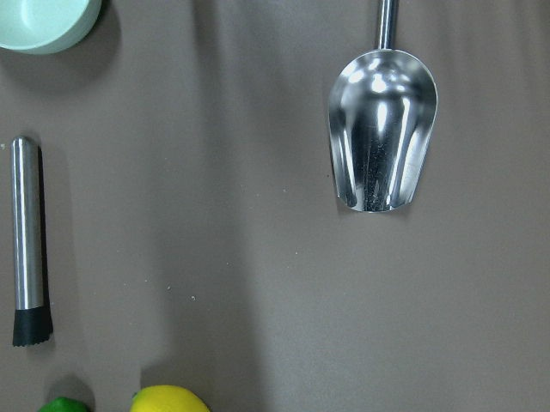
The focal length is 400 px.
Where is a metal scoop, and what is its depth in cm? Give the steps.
Location: (382, 99)
Edge pixels: (329, 106), (436, 106)
Size in pixels = 436 - 329 = 107 px
True size: about 9.4 cm
Distance = focal length * true size / size in pixels = 400 * 9.4 / 107 = 35.1 cm
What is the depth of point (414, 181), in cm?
36.6
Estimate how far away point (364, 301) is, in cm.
38.9
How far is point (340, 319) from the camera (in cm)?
39.0
